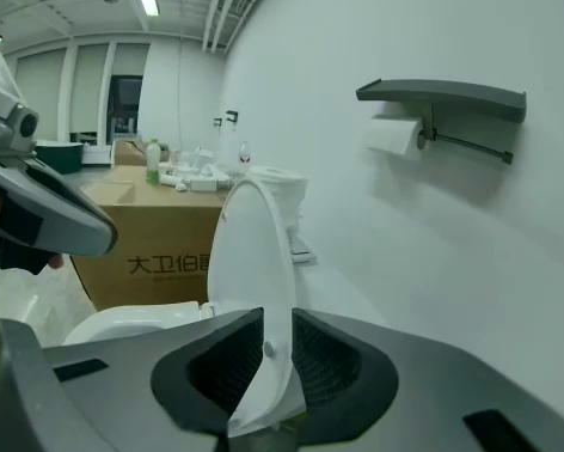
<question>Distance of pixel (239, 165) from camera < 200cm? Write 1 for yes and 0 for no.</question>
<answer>1</answer>
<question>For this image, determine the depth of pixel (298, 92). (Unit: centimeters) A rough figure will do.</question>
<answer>62cm</answer>
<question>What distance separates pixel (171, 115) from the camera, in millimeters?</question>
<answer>2777mm</answer>
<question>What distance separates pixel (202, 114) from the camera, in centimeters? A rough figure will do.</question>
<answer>299cm</answer>
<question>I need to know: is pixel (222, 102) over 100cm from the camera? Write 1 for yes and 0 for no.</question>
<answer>1</answer>
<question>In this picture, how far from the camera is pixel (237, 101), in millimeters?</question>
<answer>1555mm</answer>
